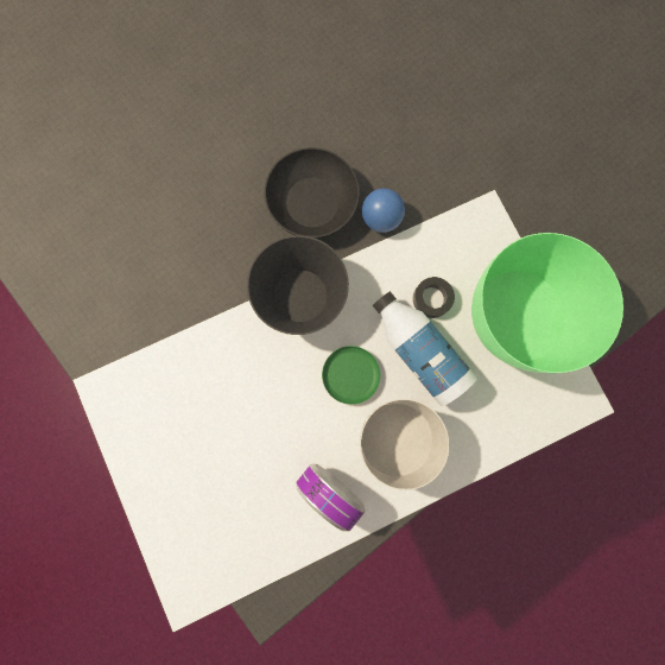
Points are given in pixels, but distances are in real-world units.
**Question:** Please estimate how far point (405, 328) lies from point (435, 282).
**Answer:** 9.1 centimeters.

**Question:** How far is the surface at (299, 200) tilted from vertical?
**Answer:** 90°.

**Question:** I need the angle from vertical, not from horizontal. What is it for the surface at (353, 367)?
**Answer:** 90°.

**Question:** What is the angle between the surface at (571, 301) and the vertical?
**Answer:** 19°.

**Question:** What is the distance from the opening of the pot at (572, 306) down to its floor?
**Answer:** 9.7 centimeters.

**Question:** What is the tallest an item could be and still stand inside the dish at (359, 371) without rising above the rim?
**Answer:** 0.9 centimeters.

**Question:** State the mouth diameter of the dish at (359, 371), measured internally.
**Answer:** 7.4 centimeters.

